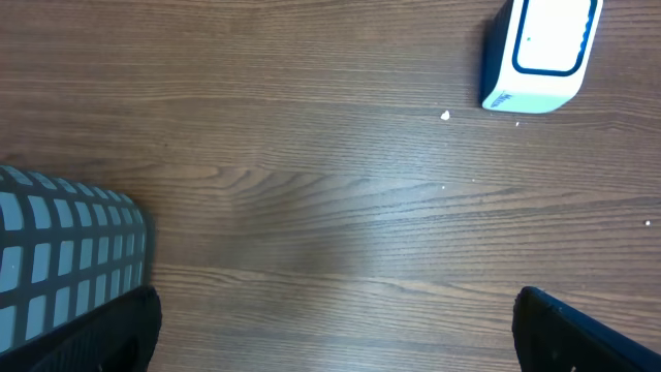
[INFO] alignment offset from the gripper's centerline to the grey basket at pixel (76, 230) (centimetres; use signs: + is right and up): [-20, -7]
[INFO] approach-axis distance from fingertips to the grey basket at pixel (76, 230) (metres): 0.14
